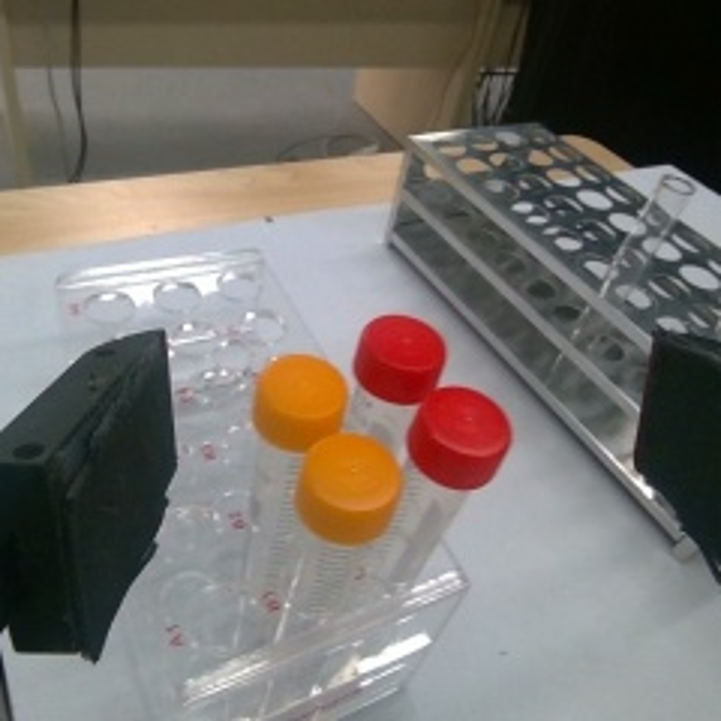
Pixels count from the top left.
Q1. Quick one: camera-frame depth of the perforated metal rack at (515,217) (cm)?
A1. Maybe 31.7 cm.

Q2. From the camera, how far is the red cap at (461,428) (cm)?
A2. Roughly 13.4 cm from the viewpoint.

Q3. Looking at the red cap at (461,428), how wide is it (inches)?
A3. Around 0.7 in, I'd say.

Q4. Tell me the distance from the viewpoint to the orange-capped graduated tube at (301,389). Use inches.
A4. About 5.6 in.

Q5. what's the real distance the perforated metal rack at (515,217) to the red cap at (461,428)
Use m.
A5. That's roughly 0.210 m.

